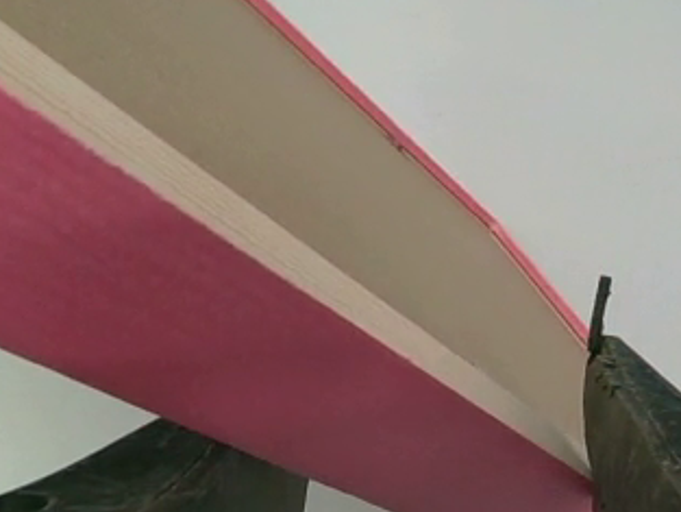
Would pixel <103, 162> be farther from the viewpoint than pixel <669, 138>?
A. Yes B. No
Answer: B. No
Estimate the distance from the camera to pixel <494, 157>.
A. 0.60 metres B. 0.86 metres
Answer: A. 0.60 metres
What's the z-distance of pixel <181, 500> from the camera?
A. 0.06 metres B. 0.08 metres
Answer: B. 0.08 metres
For pixel <473, 70> and pixel <125, 140>, how much farther from the camera is the first?
A. 0.34 metres B. 0.55 metres
Answer: B. 0.55 metres
More than 0.12 metres between the camera and pixel <62, 245>?
A. Yes B. No
Answer: B. No
Say how far pixel <181, 500> is from pixel <669, 138>.
A. 0.65 metres B. 0.36 metres C. 1.17 metres D. 0.20 metres
Answer: A. 0.65 metres
